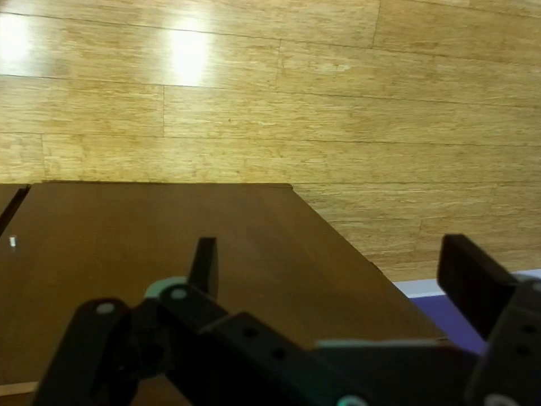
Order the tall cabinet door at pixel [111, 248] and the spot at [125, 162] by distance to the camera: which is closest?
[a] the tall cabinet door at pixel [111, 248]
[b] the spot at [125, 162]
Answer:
[a] the tall cabinet door at pixel [111, 248]
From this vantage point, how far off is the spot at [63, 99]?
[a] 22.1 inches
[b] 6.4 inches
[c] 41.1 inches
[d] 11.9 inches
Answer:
[c] 41.1 inches
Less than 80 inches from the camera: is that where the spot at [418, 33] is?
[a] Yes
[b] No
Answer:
[a] Yes
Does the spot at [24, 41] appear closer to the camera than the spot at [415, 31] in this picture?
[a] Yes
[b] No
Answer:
[a] Yes
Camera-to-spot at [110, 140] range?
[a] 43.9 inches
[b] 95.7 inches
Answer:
[a] 43.9 inches
